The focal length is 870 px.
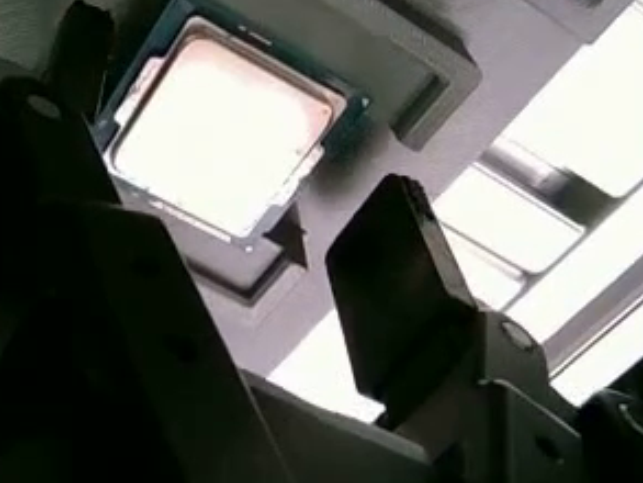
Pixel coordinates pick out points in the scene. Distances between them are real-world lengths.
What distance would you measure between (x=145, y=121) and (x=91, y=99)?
18 millimetres

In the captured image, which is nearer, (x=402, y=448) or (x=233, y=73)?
(x=402, y=448)

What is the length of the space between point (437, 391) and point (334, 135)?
0.150 ft

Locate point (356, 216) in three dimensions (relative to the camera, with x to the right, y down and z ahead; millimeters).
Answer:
(6, -5, 159)

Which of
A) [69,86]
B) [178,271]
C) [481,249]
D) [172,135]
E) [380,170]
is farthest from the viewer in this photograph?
[481,249]

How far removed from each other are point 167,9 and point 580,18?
0.195 feet

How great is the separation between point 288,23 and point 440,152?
1.68 inches

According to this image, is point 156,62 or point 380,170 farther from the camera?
point 380,170

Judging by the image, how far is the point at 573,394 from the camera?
215 mm

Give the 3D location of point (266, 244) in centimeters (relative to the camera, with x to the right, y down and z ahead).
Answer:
(-1.0, 0.0, 16.1)

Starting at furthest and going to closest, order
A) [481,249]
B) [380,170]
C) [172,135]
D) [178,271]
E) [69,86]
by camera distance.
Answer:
[481,249] > [380,170] > [172,135] > [69,86] > [178,271]

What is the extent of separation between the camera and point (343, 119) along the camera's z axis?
5.72 inches

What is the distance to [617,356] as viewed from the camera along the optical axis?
0.689 ft

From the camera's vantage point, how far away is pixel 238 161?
14.5 cm

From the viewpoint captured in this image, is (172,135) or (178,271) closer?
(178,271)

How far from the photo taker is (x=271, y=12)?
134 mm

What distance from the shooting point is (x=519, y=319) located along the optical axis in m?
0.201

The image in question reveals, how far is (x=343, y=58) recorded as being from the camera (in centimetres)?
14.1

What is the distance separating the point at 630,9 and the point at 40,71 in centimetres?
10.4

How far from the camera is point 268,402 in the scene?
0.086 m

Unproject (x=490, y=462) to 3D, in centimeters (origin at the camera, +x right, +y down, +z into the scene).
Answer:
(1.6, 2.2, 9.2)

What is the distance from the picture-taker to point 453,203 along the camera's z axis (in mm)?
181
